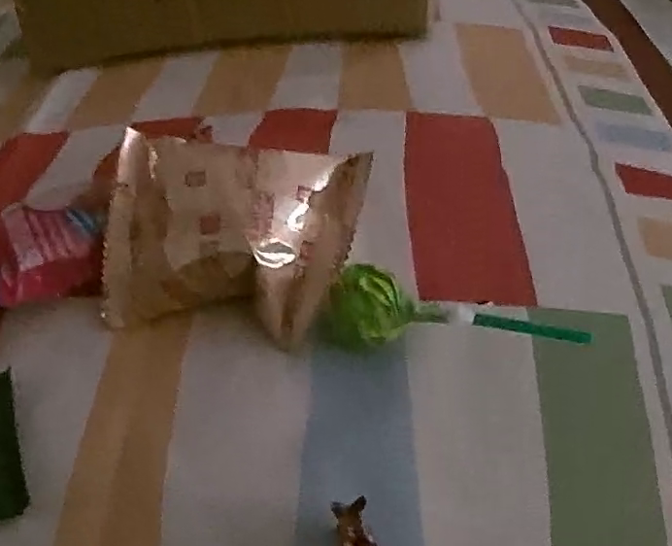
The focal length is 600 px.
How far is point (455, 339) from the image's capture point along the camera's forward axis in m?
0.187

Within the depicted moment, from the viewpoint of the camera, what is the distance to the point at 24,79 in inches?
13.31

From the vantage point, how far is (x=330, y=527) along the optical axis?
14.7 centimetres

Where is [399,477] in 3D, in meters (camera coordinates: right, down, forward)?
(0.018, 0.055, 0.156)

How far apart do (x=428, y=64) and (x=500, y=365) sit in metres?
0.193

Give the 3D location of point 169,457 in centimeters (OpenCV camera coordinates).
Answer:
(-4.8, 5.2, 16.2)

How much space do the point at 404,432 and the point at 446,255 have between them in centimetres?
7.2

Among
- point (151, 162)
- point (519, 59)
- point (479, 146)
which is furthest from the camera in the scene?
point (519, 59)

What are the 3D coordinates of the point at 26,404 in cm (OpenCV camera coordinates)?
(-10.2, 3.9, 17.5)

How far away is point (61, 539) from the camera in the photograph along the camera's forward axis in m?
0.145

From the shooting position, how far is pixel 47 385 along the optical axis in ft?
0.591

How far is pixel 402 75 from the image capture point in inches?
11.87

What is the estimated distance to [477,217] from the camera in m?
0.226

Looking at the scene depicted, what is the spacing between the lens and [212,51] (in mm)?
330

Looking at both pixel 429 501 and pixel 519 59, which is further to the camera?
pixel 519 59

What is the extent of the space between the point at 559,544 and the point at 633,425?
48 millimetres

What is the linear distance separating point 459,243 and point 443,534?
0.108 metres

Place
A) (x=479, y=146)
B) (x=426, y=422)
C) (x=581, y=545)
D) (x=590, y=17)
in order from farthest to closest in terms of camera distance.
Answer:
(x=590, y=17), (x=479, y=146), (x=426, y=422), (x=581, y=545)

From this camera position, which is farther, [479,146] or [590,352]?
[479,146]

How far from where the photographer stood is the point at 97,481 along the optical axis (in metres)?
0.157

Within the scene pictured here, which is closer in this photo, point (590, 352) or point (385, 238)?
point (590, 352)

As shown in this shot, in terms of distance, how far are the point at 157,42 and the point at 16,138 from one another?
0.096 m

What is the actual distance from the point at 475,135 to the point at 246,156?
122 millimetres
